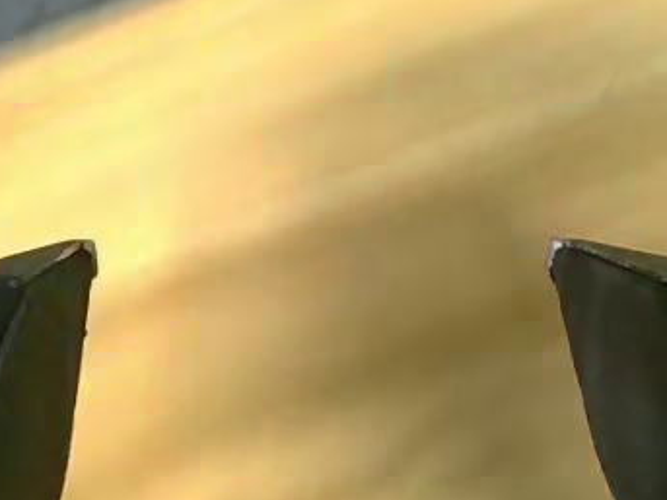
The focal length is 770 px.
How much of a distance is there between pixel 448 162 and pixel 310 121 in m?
0.04

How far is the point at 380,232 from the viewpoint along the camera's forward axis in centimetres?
19.0

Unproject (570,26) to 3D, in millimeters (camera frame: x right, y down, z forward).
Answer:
(65, -61, 212)

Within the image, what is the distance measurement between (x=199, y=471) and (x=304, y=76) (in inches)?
4.40

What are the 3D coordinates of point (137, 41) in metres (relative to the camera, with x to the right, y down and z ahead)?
(-0.062, -0.066, 0.235)

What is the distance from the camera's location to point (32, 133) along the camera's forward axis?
22.4 cm

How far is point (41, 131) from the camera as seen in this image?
0.734ft

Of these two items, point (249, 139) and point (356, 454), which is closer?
point (356, 454)

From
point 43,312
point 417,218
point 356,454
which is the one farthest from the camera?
point 417,218

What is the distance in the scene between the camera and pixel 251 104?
216 mm

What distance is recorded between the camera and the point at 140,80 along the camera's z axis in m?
0.23

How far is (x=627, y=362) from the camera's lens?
0.09 meters

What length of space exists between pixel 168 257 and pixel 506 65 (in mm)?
104

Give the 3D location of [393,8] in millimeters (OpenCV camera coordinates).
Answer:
(18, -71, 224)

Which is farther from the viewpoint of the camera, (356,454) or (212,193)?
(212,193)

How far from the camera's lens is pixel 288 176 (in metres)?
0.20

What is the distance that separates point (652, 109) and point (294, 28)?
0.10 metres

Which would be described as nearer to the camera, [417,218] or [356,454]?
[356,454]

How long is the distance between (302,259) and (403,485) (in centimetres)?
5.9

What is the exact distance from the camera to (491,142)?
0.20 meters

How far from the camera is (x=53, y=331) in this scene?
0.08m

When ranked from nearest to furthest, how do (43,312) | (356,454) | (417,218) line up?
(43,312)
(356,454)
(417,218)
